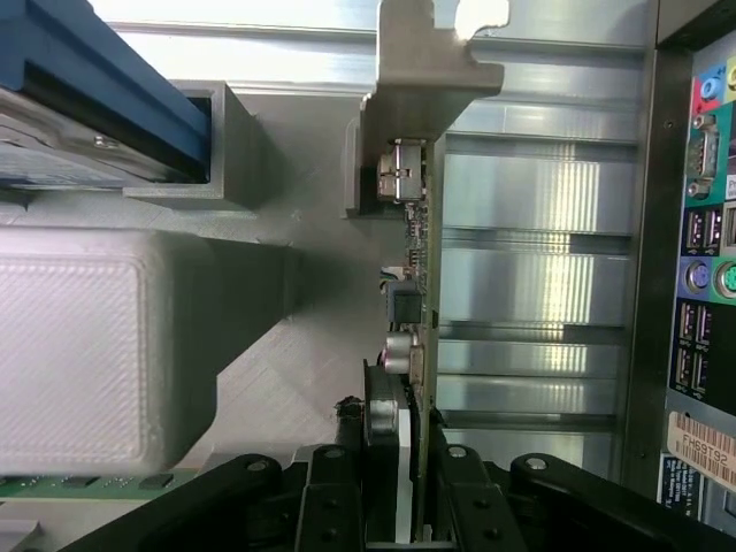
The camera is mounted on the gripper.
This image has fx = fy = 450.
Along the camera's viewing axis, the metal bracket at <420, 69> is 78mm out.
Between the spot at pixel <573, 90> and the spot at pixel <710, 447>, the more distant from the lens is the spot at pixel <573, 90>.
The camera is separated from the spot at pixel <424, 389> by 120mm.
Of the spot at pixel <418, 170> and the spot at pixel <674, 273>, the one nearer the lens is the spot at pixel <418, 170>.
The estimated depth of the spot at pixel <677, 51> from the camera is 171mm.
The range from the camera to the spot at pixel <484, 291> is 194mm.
